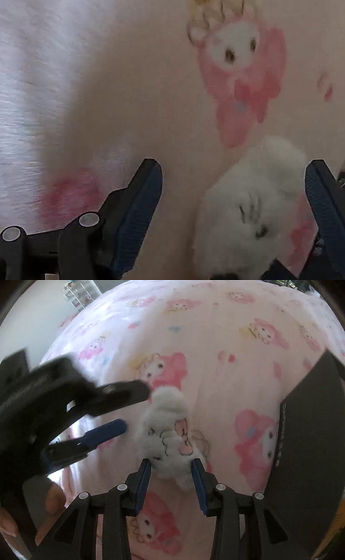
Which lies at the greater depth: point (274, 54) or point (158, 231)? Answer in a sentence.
Out of point (274, 54) and point (158, 231), the one further from the camera is point (274, 54).

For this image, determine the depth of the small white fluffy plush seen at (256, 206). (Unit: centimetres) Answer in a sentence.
Judging by eye, the small white fluffy plush seen at (256, 206) is 16 cm from the camera.

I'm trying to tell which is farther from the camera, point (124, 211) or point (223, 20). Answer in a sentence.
Of point (124, 211) and point (223, 20), the more remote from the camera is point (223, 20).

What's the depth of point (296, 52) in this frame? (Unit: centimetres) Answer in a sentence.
The z-distance from the camera to point (296, 52) is 18 cm.

